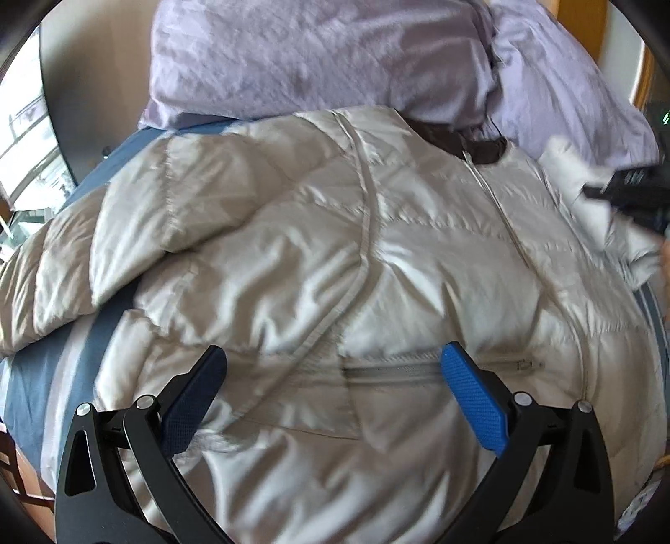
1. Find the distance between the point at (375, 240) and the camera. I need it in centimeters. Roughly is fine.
16
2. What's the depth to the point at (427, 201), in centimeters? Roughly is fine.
20
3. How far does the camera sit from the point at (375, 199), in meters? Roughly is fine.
0.19
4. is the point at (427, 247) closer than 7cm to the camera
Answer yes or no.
No.
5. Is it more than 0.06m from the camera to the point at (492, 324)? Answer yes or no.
Yes.
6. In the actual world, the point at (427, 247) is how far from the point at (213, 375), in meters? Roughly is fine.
0.13
